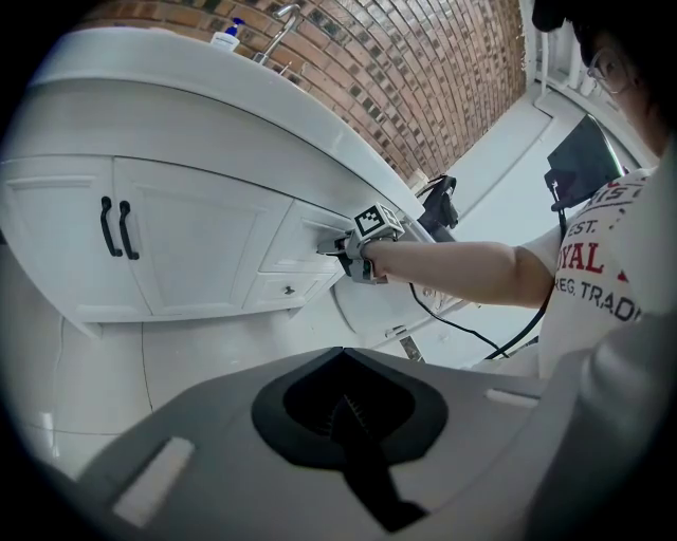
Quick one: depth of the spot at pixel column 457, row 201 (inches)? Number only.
45.9
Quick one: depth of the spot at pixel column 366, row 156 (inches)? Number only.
9.4
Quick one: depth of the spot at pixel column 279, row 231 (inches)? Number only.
13.5
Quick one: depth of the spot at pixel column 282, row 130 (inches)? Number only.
7.1
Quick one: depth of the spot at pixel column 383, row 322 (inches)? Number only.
37.9
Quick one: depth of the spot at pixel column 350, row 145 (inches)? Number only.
8.3
